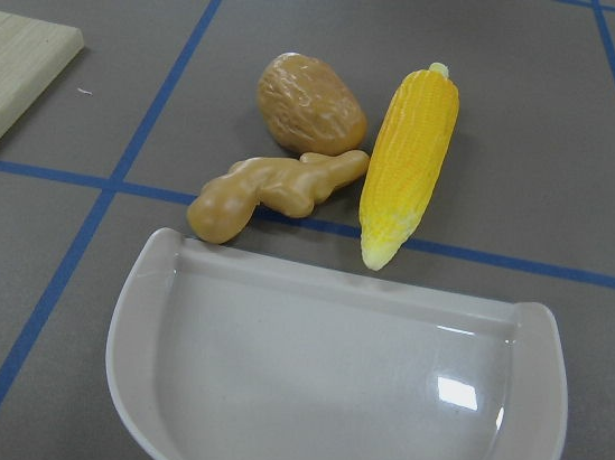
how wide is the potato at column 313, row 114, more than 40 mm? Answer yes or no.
Yes.
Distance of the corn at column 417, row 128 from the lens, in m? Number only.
0.350
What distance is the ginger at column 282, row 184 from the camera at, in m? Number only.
0.338
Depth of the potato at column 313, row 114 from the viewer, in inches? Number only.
14.1
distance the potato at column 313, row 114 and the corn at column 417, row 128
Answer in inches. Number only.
2.8
